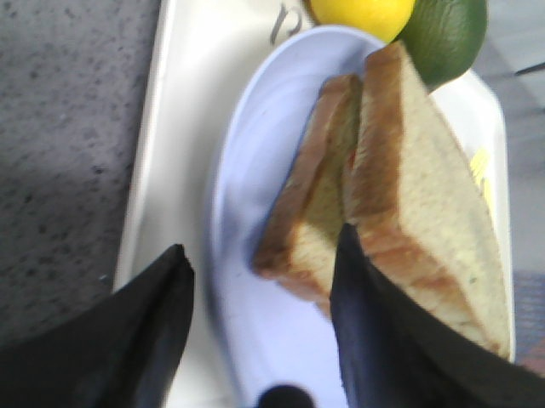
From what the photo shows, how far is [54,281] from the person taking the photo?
13.1 centimetres

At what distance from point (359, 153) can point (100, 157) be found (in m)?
0.10

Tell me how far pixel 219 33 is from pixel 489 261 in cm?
16.6

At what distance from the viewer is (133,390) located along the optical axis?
81 millimetres

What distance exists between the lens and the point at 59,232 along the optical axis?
0.438 feet

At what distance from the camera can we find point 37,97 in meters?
0.13

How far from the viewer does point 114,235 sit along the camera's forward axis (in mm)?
146

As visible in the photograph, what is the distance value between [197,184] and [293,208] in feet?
0.13

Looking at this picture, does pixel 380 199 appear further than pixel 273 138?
No

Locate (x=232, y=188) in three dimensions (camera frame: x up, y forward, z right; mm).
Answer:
(-1, 177, -17)

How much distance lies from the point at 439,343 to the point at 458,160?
0.524 feet

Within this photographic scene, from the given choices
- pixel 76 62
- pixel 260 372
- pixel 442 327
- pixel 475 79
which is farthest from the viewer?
pixel 475 79

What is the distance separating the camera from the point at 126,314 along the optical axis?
82 millimetres

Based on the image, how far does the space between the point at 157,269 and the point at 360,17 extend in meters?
0.17

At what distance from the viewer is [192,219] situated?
6.50 inches

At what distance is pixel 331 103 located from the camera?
7.82 inches

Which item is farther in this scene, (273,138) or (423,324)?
(273,138)

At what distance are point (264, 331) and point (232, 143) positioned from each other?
0.270 ft

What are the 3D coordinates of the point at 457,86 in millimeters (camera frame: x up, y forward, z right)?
(87, 371, 163)

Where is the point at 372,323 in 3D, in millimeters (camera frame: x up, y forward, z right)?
(-31, 93, 22)

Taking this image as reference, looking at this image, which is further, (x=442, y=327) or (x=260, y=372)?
(x=260, y=372)

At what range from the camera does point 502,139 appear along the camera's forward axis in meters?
0.42

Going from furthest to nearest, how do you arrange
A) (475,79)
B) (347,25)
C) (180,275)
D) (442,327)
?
(475,79)
(347,25)
(180,275)
(442,327)
